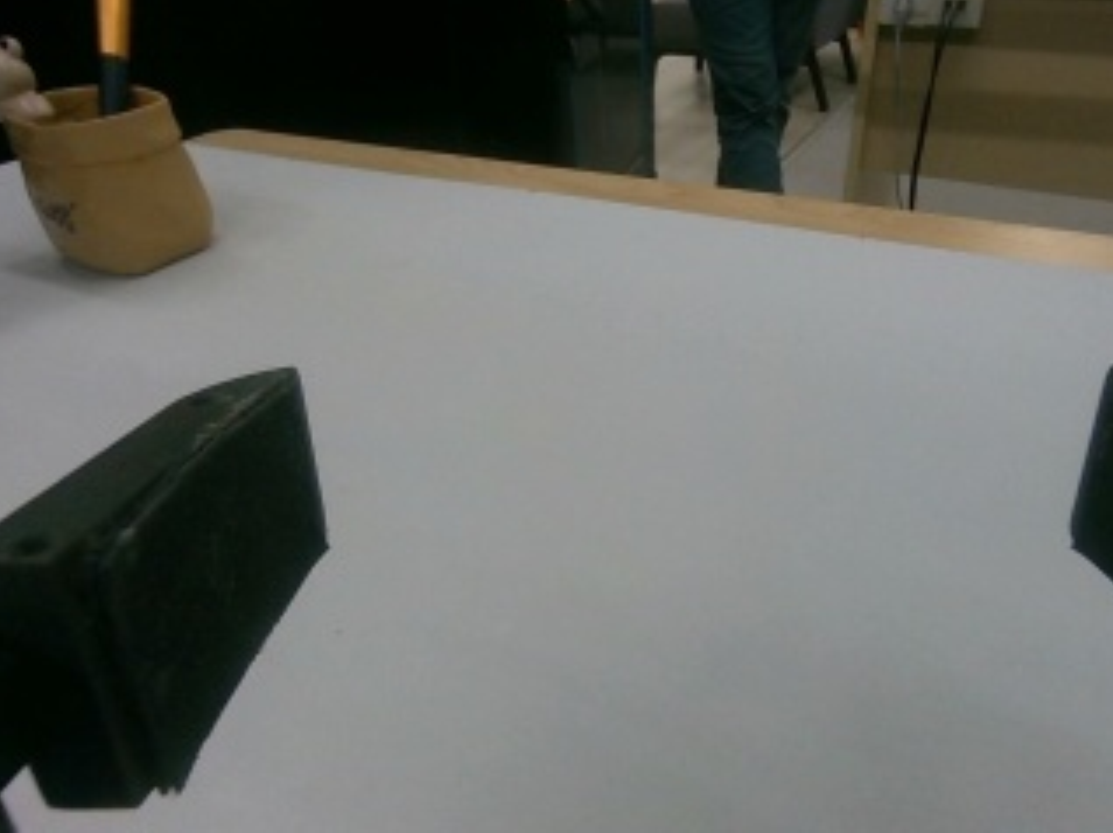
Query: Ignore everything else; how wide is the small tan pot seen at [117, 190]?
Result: 0.075 meters
